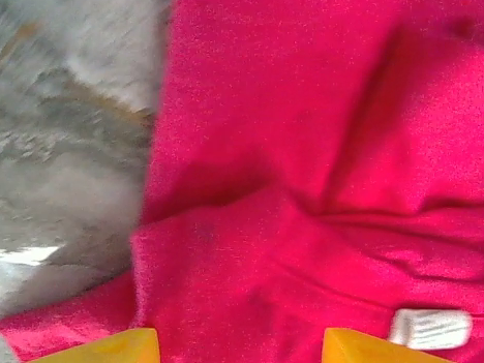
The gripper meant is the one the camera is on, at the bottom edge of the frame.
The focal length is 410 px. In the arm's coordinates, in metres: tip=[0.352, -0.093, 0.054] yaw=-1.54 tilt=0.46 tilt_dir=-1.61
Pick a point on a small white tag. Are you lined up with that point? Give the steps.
Small white tag: at (419, 329)
Going straight down, the gripper lands at: (210, 303)
Error right in the picture ≈ 0.073 m
Error up in the picture ≈ -0.031 m
Picture right, in the arm's axes = (cos(yaw), sin(yaw)) = (cos(-1.54), sin(-1.54)) = (0.031, -1.000)
Picture up, in the arm's axes = (-sin(yaw), cos(yaw)) = (1.000, 0.031)
Move = error right × picture right + error up × picture up = 0.073 × (0.031, -1.000) + (-0.031) × (1.000, 0.031) = (-0.029, -0.074) m
Goal = tip + move = (0.352, -0.093) + (-0.029, -0.074) = (0.323, -0.167) m
Length of the move = √((-0.029)² + (-0.074)²) = 0.079 m
Lined up (within 0.02 m)? 0.079 ≥ 0.02, so no
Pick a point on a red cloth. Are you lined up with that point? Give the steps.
Red cloth: at (355, 169)
Going straight down, the gripper lands at: (210, 303)
Error right in the picture ≈ 0.050 m
Error up in the picture ≈ 0.027 m
Picture right, in the arm's axes = (cos(yaw), sin(yaw)) = (cos(-1.54), sin(-1.54)) = (0.031, -1.000)
Picture up, in the arm's axes = (-sin(yaw), cos(yaw)) = (1.000, 0.031)
Move = error right × picture right + error up × picture up = 0.050 × (0.031, -1.000) + 0.027 × (1.000, 0.031) = (0.029, -0.049) m
Goal = tip + move = (0.352, -0.093) + (0.029, -0.049) = (0.381, -0.142) m
Length of the move = √(0.029² + (-0.049)²) = 0.057 m
Lined up (within 0.02 m)? 0.057 ≥ 0.02, so no
